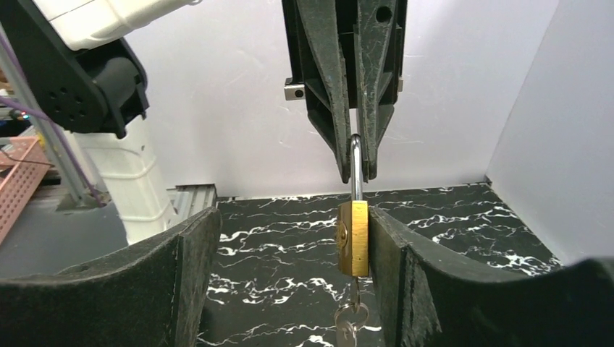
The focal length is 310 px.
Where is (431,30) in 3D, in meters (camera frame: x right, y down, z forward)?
(0.250, -0.296, 0.627)

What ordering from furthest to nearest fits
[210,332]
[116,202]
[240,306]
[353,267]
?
[240,306], [210,332], [116,202], [353,267]

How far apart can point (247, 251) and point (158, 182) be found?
0.279 metres

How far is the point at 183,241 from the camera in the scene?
0.103 m

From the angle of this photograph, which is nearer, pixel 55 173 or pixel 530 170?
pixel 530 170

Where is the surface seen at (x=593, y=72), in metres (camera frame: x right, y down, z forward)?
(0.527, -0.192, 0.573)

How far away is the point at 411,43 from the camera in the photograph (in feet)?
2.090

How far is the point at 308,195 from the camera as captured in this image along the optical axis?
0.777m

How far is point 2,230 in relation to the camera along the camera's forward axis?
631mm

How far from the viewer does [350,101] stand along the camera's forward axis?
6.53 inches

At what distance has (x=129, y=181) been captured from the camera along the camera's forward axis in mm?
366

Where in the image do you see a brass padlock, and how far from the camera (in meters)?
(353, 238), 0.128 meters

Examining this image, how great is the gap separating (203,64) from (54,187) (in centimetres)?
51.7

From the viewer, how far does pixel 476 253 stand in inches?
24.25

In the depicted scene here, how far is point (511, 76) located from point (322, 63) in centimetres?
74.1

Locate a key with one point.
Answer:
[350, 317]

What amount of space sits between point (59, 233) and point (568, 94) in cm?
108.1

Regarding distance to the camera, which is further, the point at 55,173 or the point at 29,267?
the point at 55,173

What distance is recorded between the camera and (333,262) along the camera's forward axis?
611 mm
